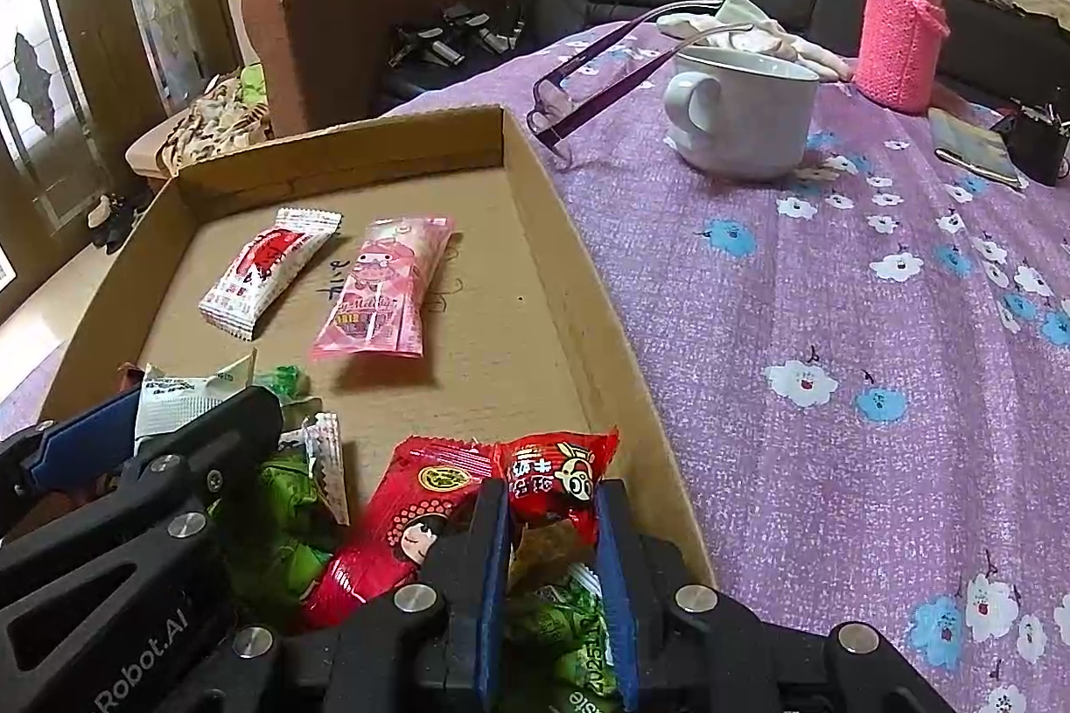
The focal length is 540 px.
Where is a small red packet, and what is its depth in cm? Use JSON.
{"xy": [550, 471], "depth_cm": 11.7}
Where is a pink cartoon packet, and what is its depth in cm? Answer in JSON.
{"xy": [375, 313], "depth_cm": 18.6}
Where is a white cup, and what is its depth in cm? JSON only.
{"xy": [739, 108], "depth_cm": 23.9}
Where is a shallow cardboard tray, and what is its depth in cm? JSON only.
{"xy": [526, 340], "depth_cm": 20.0}
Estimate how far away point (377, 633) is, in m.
0.067
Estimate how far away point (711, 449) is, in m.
0.164
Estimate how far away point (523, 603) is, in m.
0.106
